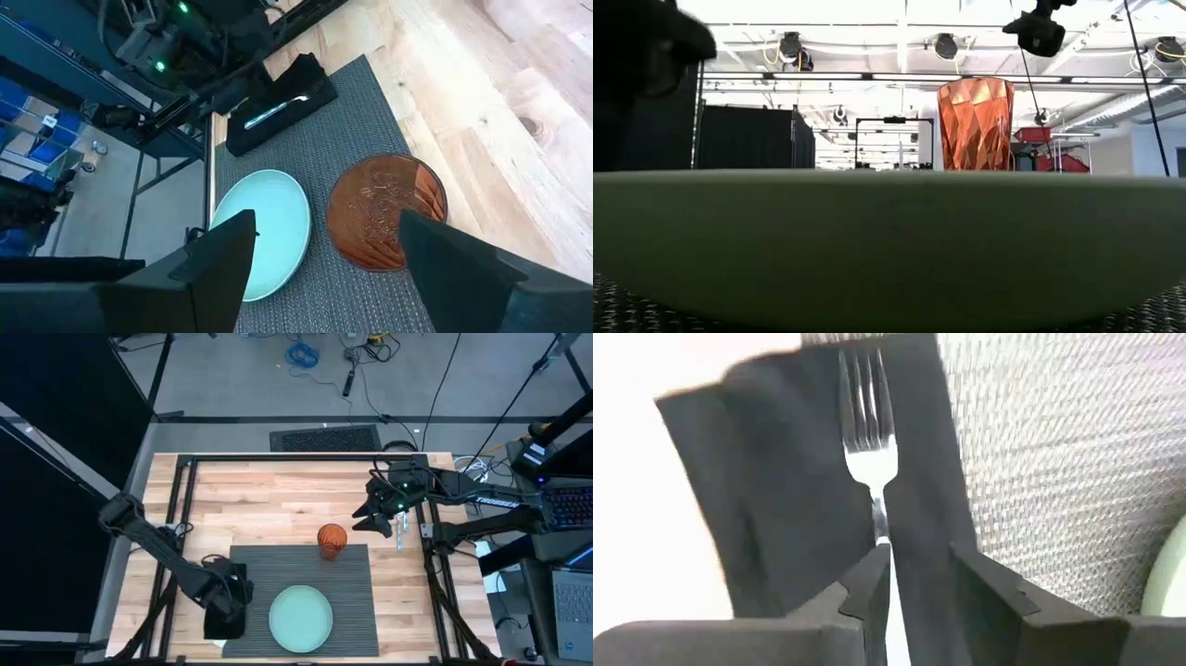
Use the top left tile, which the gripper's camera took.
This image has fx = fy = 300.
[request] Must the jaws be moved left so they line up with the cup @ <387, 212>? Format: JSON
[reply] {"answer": false}
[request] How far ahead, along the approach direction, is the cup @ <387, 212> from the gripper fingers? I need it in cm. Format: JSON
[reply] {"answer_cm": 9.0}
